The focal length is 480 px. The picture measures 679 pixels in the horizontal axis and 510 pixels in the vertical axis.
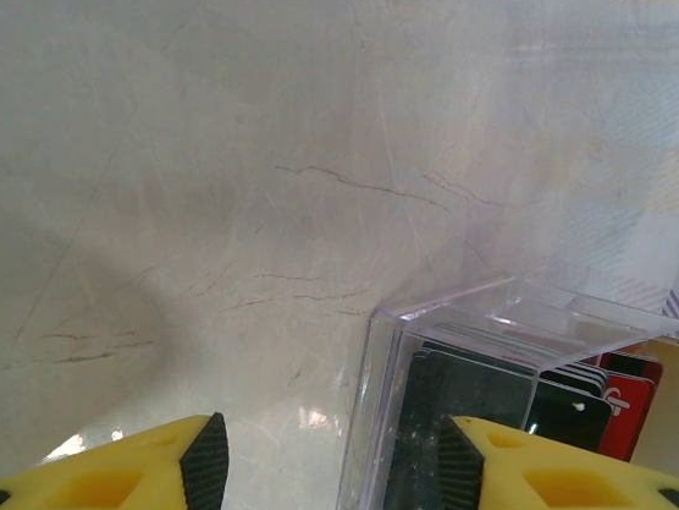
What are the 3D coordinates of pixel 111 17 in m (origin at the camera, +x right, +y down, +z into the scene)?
(-0.036, -0.037, 0.075)

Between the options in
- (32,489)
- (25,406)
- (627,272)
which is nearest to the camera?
(32,489)

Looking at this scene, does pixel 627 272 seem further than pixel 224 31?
Yes

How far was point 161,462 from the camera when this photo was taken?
0.226 ft

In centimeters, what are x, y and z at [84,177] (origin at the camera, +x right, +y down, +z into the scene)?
(-4.2, -1.3, 7.8)

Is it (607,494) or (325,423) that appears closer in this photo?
(607,494)

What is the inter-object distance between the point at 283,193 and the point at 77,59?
4.9 centimetres

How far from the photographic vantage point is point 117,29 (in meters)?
0.076

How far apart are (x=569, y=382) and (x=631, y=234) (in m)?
0.247

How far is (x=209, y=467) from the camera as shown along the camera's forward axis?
81 mm

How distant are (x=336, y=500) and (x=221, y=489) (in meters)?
0.087

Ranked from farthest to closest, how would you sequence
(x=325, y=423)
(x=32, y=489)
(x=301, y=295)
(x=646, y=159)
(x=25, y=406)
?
(x=646, y=159), (x=325, y=423), (x=301, y=295), (x=25, y=406), (x=32, y=489)

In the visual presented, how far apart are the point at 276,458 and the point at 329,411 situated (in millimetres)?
21

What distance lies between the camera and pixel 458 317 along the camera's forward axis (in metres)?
0.173

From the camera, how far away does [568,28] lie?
185mm

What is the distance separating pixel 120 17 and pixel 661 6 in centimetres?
28.5

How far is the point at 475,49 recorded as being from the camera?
14.7 cm

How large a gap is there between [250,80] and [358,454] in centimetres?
12.7

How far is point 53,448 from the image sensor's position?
0.087 meters

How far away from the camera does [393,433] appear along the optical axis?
166 millimetres

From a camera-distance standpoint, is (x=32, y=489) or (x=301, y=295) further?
(x=301, y=295)

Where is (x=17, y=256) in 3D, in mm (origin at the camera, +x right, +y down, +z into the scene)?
(-51, 0, 75)

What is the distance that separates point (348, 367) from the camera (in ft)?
0.479
